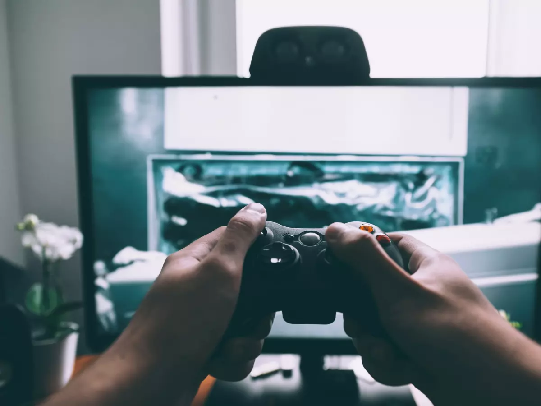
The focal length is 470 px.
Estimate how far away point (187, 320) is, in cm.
42.4
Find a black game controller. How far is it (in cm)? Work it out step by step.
Position in the image: (303, 279)
Edges: (241, 284), (402, 267)
Size in the image = sqrt((402 - 241)**2 + (284 - 267)**2) = 162 px
Real size ~ 15.5 cm
Depth = focal length * real size / size in the image = 470 * 15.5 / 162 = 45.0 cm
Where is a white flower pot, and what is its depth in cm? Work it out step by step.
Position in the image: (54, 362)
Edges: (38, 399), (71, 322)
Size in the image = sqrt((71 - 38)**2 + (399 - 322)**2) = 84 px
Real size ~ 12.5 cm
Depth = focal length * real size / size in the image = 470 * 12.5 / 84 = 69.9 cm
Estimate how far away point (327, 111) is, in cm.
64.2
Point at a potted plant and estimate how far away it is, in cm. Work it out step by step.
Position in the image: (51, 303)
Edges: (48, 222), (54, 391)
Size in the image = sqrt((54 - 48)**2 + (391 - 222)**2) = 169 px
Real size ~ 26.4 cm
Depth = focal length * real size / size in the image = 470 * 26.4 / 169 = 73.4 cm
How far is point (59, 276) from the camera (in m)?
0.860
